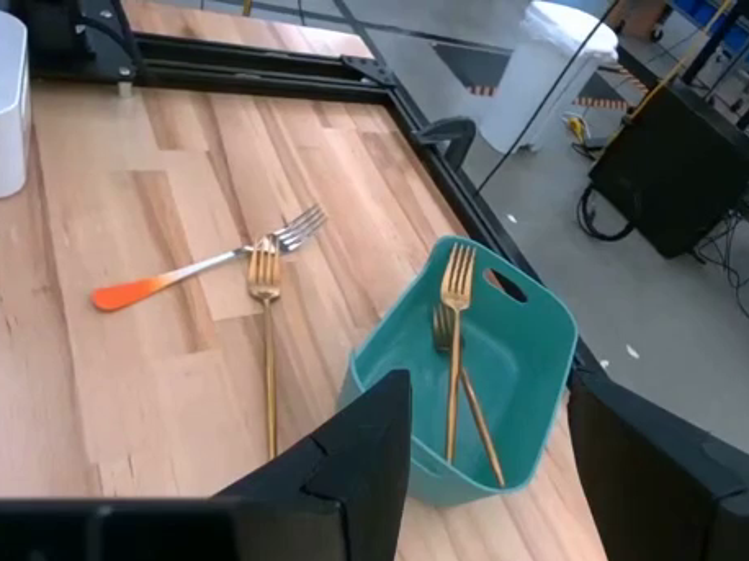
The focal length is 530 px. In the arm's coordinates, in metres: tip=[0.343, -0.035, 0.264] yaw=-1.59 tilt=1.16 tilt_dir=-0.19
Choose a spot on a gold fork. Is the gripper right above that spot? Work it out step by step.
Gold fork: pixel (262, 275)
Going straight down, the gripper lands: below the image
Offset right in the image ≈ -0.076 m
Offset up in the image ≈ 0.267 m
Image right, in the arm's axes = (cos(yaw), sin(yaw)) = (cos(-1.59), sin(-1.59)) = (-0.019, -1.000)
Image up, in the arm's axes = (-sin(yaw), cos(yaw)) = (1.000, -0.019)
Move = offset right · image right + offset up · image up = -0.076 · (-0.019, -1.000) + 0.267 · (1.000, -0.019) = (0.268, 0.071) m
Goal = tip + move = (0.343, -0.035) + (0.268, 0.071) = (0.611, 0.036) m
Distance to move = √(0.268² + 0.071²) = 0.277 m
Lined up (within 0.02 m)? 0.277 ≥ 0.02, so no
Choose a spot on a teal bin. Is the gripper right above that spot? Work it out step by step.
Teal bin: pixel (520, 327)
Going straight down, the gripper lands: below the image
Offset right in the image ≈ 0.156 m
Offset up in the image ≈ 0.259 m
Image right, in the arm's axes = (cos(yaw), sin(yaw)) = (cos(-1.59), sin(-1.59)) = (-0.019, -1.000)
Image up, in the arm's axes = (-sin(yaw), cos(yaw)) = (1.000, -0.019)
Move = offset right · image right + offset up · image up = 0.156 · (-0.019, -1.000) + 0.259 · (1.000, -0.019) = (0.256, -0.161) m
Goal = tip + move = (0.343, -0.035) + (0.256, -0.161) = (0.599, -0.196) m
Distance to move = √(0.256² + (-0.161)²) = 0.302 m
Lined up (within 0.02 m)? 0.302 ≥ 0.02, so no
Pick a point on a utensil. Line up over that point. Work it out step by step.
Utensil: pixel (113, 296)
Going straight down, the gripper lands: below the image
Offset right in the image ≈ -0.170 m
Offset up in the image ≈ 0.206 m
Image right, in the arm's axes = (cos(yaw), sin(yaw)) = (cos(-1.59), sin(-1.59)) = (-0.019, -1.000)
Image up, in the arm's axes = (-sin(yaw), cos(yaw)) = (1.000, -0.019)
Move = offset right · image right + offset up · image up = -0.170 · (-0.019, -1.000) + 0.206 · (1.000, -0.019) = (0.209, 0.166) m
Goal = tip + move = (0.343, -0.035) + (0.209, 0.166) = (0.552, 0.131) m
Distance to move = √(0.209² + 0.166²) = 0.267 m
Lined up before moving (within 0.02 m)? 0.267 ≥ 0.02, so no
